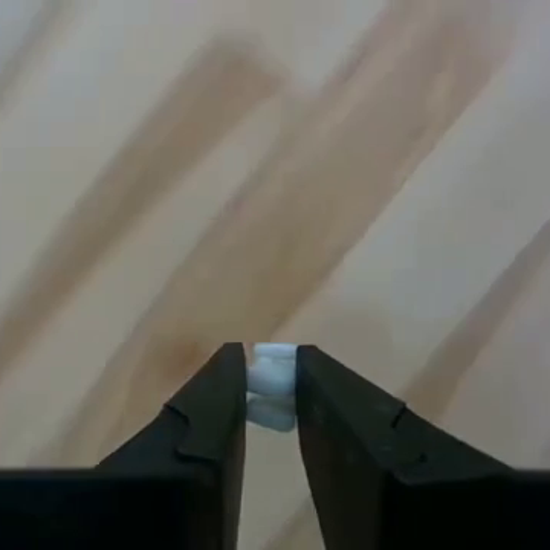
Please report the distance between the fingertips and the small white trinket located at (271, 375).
About 0.1 in
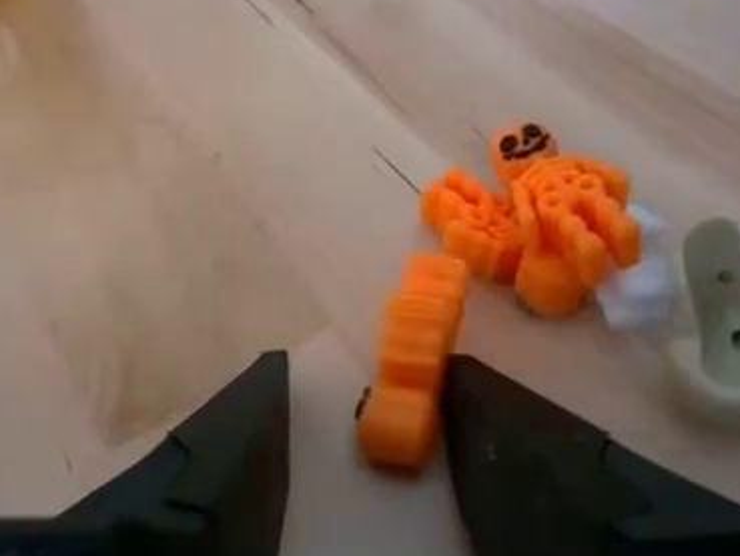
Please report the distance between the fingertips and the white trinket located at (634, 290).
About 1.8 in
